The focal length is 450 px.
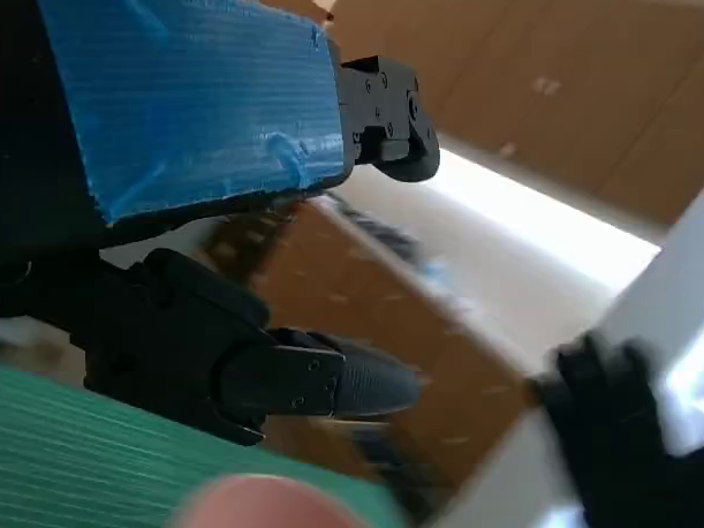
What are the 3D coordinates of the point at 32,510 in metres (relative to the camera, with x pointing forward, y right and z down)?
(0.311, -0.222, 0.171)

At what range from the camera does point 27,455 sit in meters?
0.345

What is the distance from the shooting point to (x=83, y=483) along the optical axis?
35.1 centimetres

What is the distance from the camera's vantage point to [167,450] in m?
0.433

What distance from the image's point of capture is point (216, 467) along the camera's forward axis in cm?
45.1

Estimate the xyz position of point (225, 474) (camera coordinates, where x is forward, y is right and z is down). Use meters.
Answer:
(0.448, -0.126, 0.210)

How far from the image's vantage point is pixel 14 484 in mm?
320

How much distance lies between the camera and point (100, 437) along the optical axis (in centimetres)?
40.1

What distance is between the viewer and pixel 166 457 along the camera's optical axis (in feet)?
1.392

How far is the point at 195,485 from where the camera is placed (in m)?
0.412

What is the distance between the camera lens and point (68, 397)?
42.1cm
